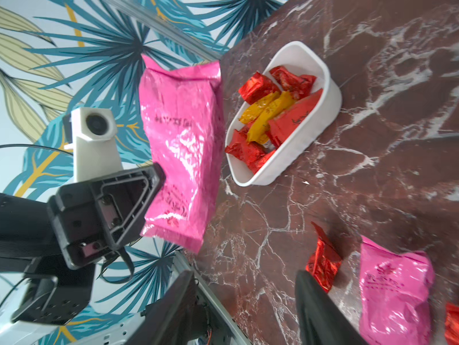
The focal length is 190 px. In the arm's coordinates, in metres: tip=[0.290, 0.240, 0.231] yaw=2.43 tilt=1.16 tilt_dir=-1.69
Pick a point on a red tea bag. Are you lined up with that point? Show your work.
Red tea bag: pixel (260, 85)
Going straight down, the gripper lands at: (376, 270)
Gap right in the image ≈ -0.116 m
Gap up in the image ≈ 0.291 m
Image right, in the arm's axes = (cos(yaw), sin(yaw)) = (cos(2.43), sin(2.43)) = (-0.757, 0.653)
Image up, in the arm's axes = (-sin(yaw), cos(yaw)) = (-0.653, -0.757)
Move = gap right · image right + gap up · image up = -0.116 · (-0.757, 0.653) + 0.291 · (-0.653, -0.757) = (-0.102, -0.296) m
Target = tip + move = (0.290, 0.240) + (-0.102, -0.296) = (0.188, -0.056) m
Distance to move = √((-0.102)² + (-0.296)²) = 0.313 m
Lined up (within 0.02 m)? 0.313 ≥ 0.02, so no
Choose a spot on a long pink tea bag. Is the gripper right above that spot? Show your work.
Long pink tea bag: pixel (180, 95)
Going straight down, the gripper lands at: (376, 270)
Gap right in the image ≈ -0.013 m
Gap up in the image ≈ 0.095 m
Image right, in the arm's axes = (cos(yaw), sin(yaw)) = (cos(2.43), sin(2.43)) = (-0.757, 0.653)
Image up, in the arm's axes = (-sin(yaw), cos(yaw)) = (-0.653, -0.757)
Move = gap right · image right + gap up · image up = -0.013 · (-0.757, 0.653) + 0.095 · (-0.653, -0.757) = (-0.052, -0.080) m
Target = tip + move = (0.290, 0.240) + (-0.052, -0.080) = (0.238, 0.160) m
Distance to move = √((-0.052)² + (-0.080)²) = 0.095 m
Lined up (within 0.02 m)? 0.095 ≥ 0.02, so no
